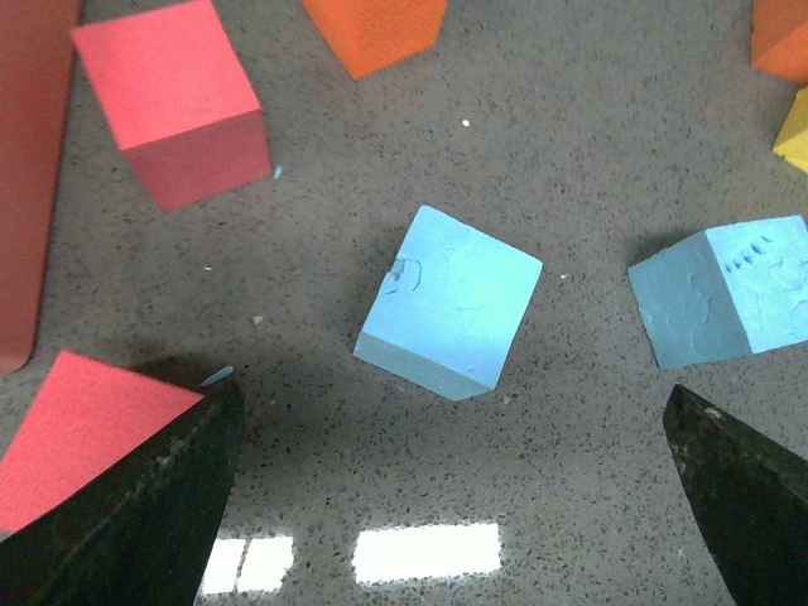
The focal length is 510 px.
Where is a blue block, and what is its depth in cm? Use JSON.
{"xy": [452, 297], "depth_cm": 20.4}
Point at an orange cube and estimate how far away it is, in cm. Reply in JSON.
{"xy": [371, 34], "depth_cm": 26.6}
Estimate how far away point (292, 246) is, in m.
0.260
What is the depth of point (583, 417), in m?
0.264
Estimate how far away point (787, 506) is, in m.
0.073
